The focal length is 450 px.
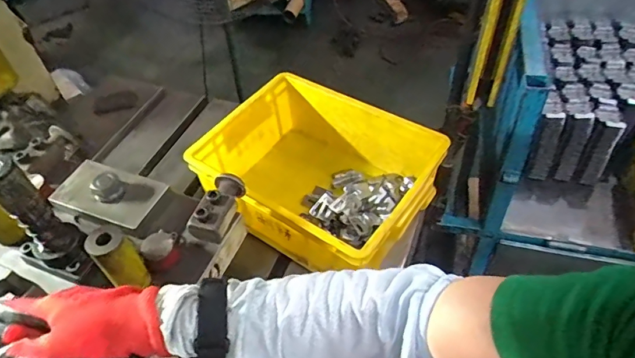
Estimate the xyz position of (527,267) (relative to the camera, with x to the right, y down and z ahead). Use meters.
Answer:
(0.498, 0.211, 1.076)

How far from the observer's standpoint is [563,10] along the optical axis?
135.9 cm

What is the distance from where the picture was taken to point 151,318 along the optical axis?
341mm

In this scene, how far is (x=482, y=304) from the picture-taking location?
313 millimetres

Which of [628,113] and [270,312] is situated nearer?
[270,312]

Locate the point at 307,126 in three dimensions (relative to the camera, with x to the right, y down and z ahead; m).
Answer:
(-0.021, -0.106, 0.903)

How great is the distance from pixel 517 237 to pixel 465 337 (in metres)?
0.83

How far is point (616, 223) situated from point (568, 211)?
0.324ft

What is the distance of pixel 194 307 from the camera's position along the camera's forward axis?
13.87 inches

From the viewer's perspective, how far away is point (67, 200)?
63.2cm

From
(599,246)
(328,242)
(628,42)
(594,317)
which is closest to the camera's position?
(594,317)

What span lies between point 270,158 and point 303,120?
0.10 m

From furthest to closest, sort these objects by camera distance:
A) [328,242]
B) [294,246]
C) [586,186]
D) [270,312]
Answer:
[586,186], [294,246], [328,242], [270,312]

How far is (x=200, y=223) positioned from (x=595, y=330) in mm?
441

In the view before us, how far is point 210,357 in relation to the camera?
0.37 meters

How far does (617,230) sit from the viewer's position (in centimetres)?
103.2

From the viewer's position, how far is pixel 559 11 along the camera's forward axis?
137.4 cm

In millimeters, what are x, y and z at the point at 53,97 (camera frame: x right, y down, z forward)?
(-563, -173, 956)

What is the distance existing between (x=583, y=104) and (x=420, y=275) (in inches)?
37.69

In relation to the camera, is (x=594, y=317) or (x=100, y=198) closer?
(x=594, y=317)

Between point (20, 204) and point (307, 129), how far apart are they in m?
0.53

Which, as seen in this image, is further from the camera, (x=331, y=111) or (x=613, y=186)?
(x=613, y=186)

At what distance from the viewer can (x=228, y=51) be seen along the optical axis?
2243 millimetres
